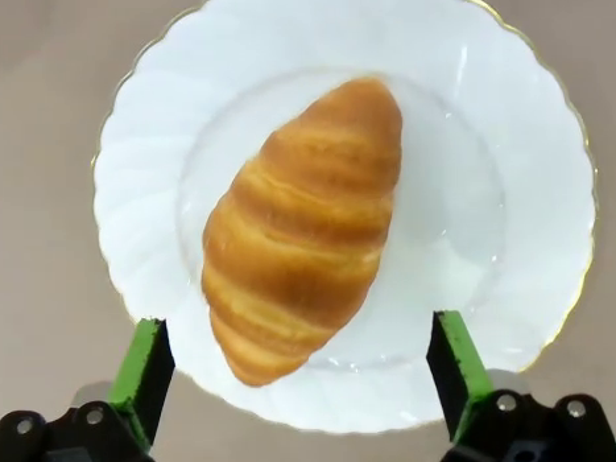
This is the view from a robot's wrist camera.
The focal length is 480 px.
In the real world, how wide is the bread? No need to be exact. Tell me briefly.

It measures about 0.06 m.

